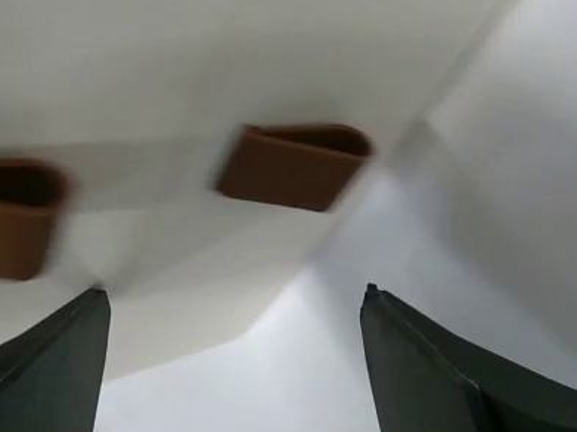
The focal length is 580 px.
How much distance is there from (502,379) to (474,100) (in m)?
0.08

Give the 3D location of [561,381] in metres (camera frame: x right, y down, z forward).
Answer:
(0.065, 0.040, 0.143)

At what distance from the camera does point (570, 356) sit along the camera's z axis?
0.462 ft

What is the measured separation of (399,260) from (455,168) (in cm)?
3.3

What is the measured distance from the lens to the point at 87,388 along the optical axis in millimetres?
125

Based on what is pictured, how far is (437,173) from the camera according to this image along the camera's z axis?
0.16m

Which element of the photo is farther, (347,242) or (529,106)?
(347,242)

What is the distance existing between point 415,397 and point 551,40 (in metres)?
0.09

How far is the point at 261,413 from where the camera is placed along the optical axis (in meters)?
0.23

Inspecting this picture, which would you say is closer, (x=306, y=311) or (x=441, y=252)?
(x=441, y=252)

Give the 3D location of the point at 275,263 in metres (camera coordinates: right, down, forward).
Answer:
(-0.005, 0.015, 0.191)

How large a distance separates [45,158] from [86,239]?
29 mm

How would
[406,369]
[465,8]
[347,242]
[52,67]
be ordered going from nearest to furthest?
1. [52,67]
2. [406,369]
3. [465,8]
4. [347,242]

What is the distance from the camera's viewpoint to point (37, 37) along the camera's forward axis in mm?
84

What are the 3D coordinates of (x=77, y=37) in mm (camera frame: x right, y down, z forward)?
(-33, -28, 88)

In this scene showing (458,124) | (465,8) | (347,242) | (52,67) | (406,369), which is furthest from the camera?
(347,242)

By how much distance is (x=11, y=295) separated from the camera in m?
0.13

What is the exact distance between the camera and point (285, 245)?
0.598 feet

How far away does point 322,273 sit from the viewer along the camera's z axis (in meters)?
0.20

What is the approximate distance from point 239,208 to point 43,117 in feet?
0.21

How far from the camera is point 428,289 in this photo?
0.17 m

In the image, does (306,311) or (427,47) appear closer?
(427,47)
